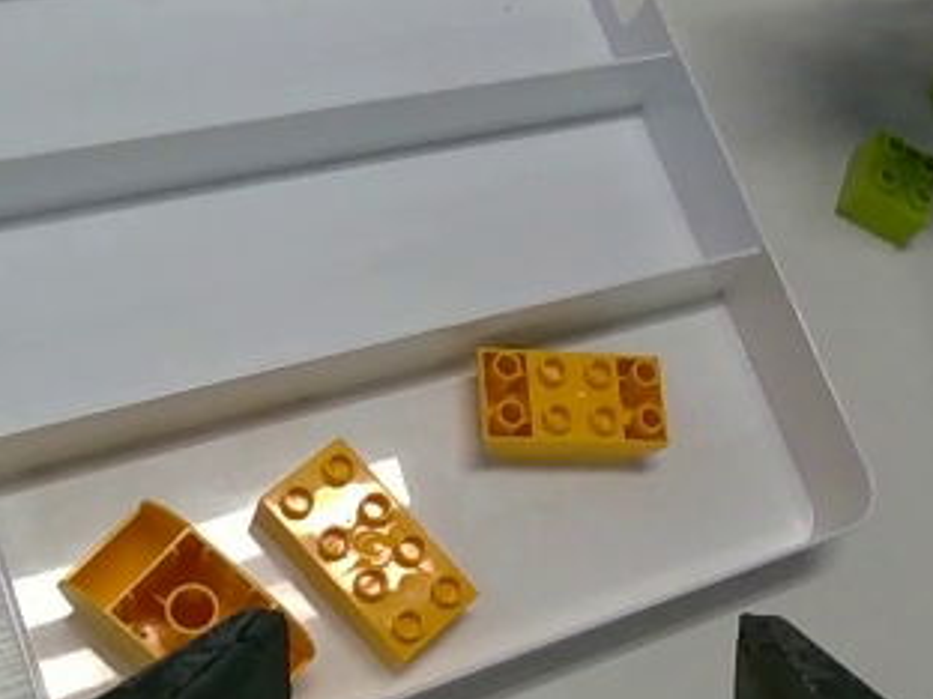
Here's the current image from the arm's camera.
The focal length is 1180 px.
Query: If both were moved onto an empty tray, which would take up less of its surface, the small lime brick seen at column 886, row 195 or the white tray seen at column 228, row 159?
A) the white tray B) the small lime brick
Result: B)
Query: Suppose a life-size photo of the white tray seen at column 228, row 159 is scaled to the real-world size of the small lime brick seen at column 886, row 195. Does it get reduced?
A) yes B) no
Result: A)
